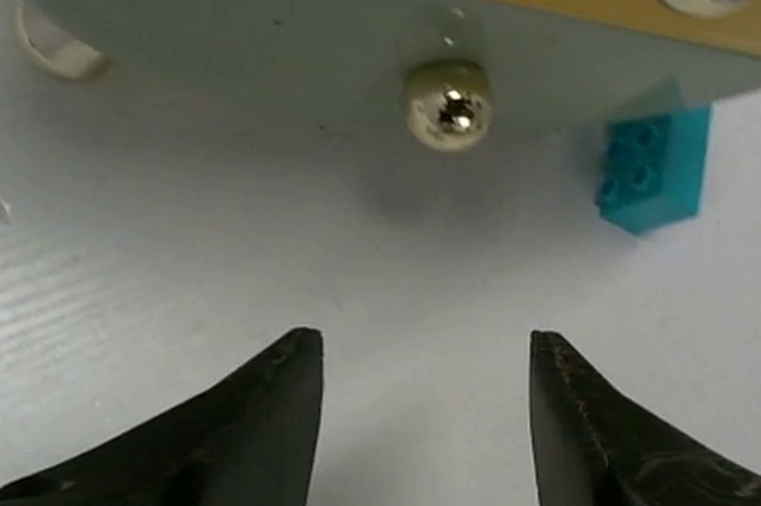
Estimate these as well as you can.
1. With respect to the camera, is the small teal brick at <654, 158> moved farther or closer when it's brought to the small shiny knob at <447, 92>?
closer
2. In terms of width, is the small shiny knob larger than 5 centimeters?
no
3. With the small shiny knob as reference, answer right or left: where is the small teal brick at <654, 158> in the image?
right
